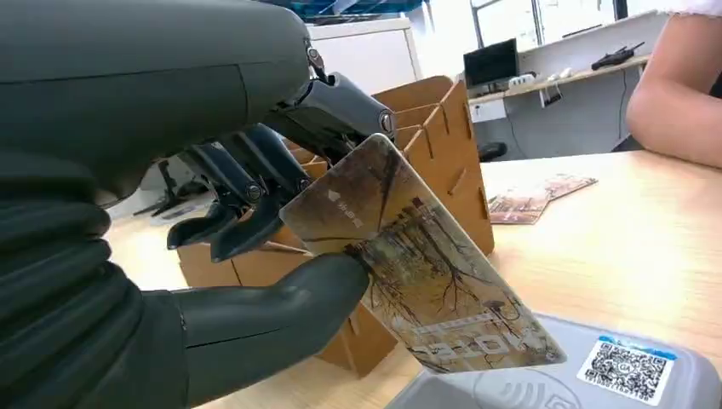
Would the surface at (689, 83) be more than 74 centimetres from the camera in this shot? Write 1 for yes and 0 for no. 0
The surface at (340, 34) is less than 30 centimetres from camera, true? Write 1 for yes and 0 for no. 0
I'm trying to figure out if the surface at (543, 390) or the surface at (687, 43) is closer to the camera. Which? the surface at (543, 390)
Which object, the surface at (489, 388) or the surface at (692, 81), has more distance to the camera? the surface at (692, 81)
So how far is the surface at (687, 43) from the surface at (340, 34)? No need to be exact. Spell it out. forty-two centimetres
